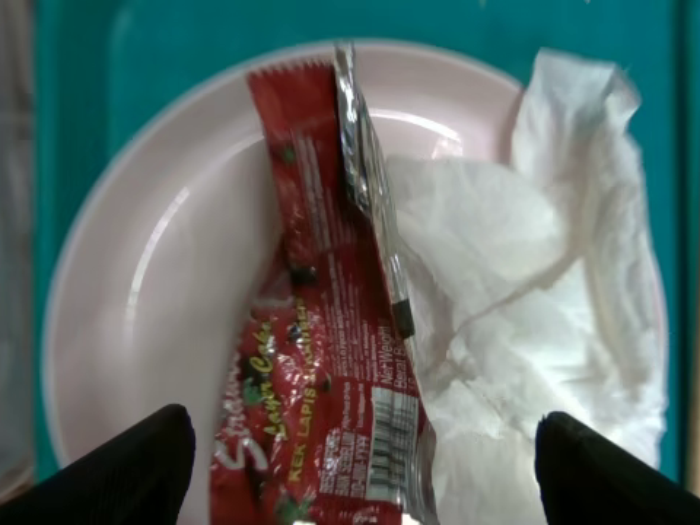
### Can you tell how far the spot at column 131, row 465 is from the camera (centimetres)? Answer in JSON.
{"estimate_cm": 7.2}

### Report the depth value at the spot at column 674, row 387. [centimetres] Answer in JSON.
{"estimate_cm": 17.3}

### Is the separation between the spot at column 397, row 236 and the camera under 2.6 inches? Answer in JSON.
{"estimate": false}

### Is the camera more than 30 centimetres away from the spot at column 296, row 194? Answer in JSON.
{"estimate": false}

